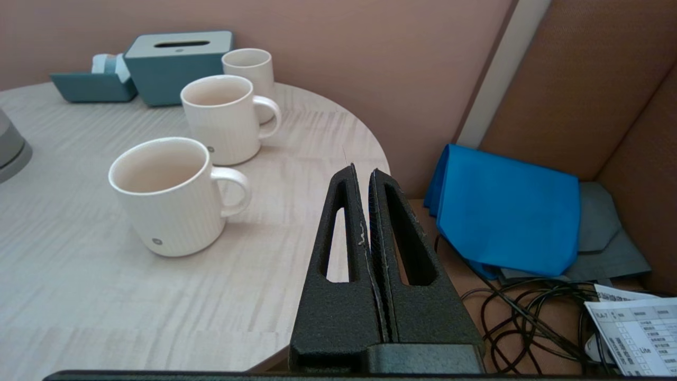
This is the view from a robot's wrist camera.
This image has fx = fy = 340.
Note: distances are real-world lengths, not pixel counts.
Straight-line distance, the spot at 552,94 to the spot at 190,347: 73.6 cm.
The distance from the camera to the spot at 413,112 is 78.3 cm.
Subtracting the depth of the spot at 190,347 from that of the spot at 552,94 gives 36.1 cm.
